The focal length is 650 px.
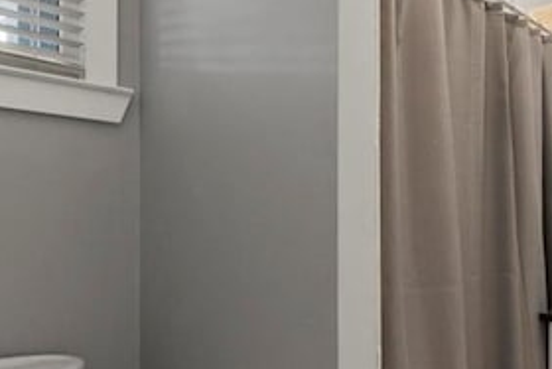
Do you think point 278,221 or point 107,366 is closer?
point 278,221

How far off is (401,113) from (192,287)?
76 centimetres

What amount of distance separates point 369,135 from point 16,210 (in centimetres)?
101

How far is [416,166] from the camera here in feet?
5.78

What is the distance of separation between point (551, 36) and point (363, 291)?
1487mm

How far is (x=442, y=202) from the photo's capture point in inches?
69.3

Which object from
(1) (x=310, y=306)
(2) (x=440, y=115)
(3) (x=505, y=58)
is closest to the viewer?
(1) (x=310, y=306)

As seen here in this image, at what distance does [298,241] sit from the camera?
5.08 feet

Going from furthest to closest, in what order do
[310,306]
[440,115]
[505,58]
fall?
[505,58], [440,115], [310,306]

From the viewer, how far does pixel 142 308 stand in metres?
2.12

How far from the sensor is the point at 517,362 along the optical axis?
1.93 m

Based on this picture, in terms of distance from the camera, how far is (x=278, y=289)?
62.8 inches

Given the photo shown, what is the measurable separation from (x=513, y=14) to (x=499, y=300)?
97cm

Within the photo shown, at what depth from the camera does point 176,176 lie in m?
1.99

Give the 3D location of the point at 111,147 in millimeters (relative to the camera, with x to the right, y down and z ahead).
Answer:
(-475, -104, 2113)

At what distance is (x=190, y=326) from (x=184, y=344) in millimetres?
61

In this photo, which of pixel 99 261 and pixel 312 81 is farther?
pixel 99 261

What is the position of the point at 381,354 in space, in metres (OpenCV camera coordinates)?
(0.26, 0.42, 1.57)

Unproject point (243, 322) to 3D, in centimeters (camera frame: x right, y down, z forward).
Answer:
(-8, 36, 170)

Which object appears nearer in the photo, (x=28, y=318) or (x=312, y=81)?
(x=312, y=81)

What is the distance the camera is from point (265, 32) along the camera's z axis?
1691 millimetres

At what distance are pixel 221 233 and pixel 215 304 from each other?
0.19 meters

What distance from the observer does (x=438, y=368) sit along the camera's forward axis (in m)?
1.72
